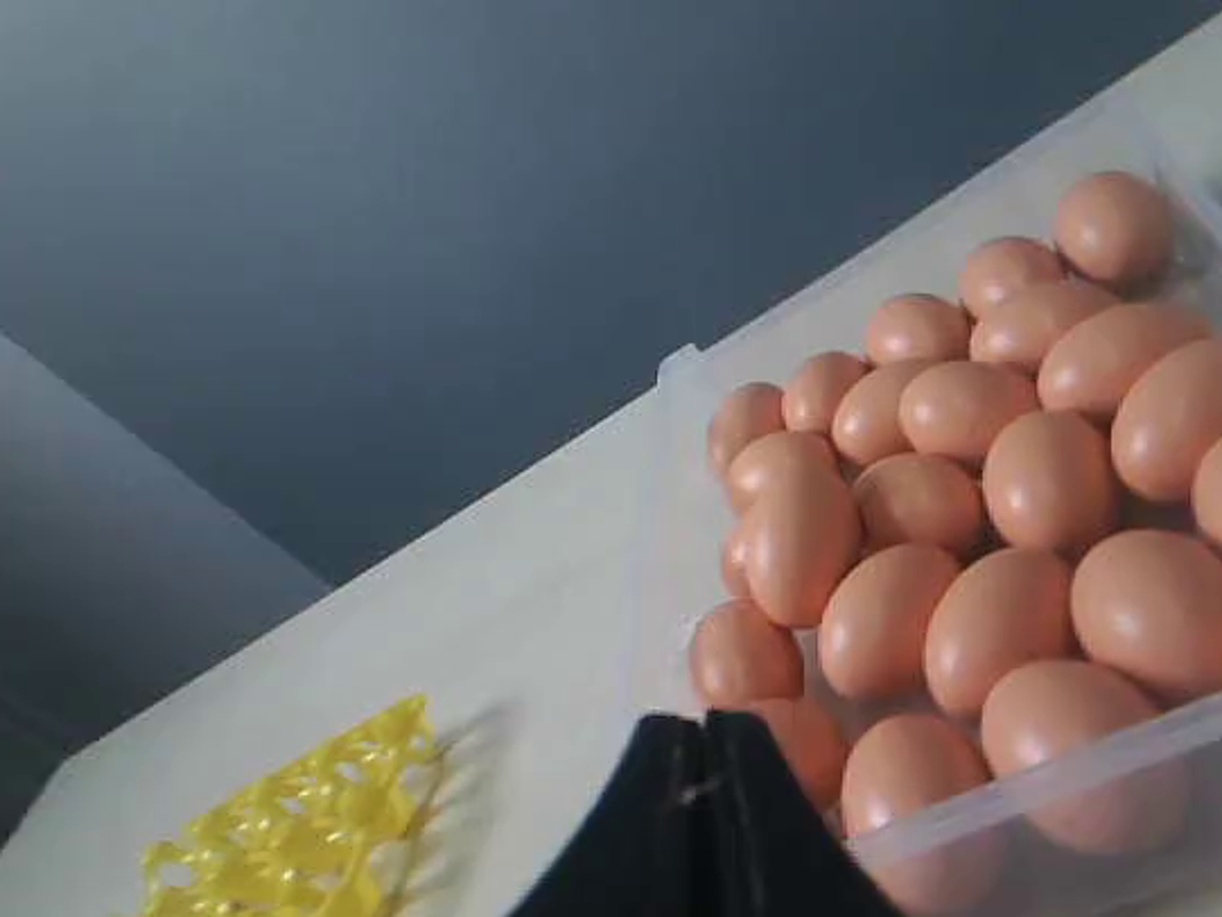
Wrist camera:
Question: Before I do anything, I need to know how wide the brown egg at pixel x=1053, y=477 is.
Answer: Around 0.041m, I'd say.

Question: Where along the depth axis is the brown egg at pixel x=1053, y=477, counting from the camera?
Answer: Maybe 0.347m.

